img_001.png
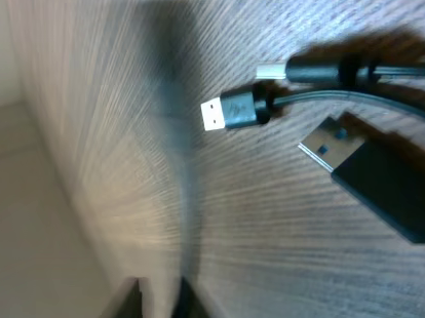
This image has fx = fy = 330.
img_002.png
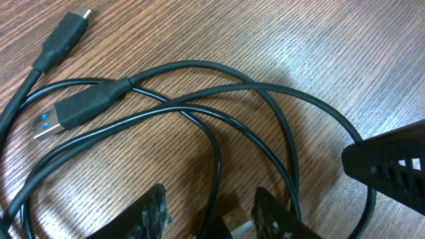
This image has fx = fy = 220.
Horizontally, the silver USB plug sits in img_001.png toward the right.
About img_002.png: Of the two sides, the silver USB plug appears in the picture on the left.
